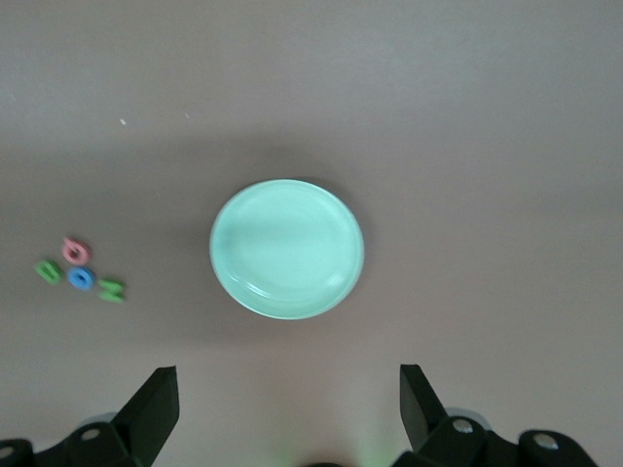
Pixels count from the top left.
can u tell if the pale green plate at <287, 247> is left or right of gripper left
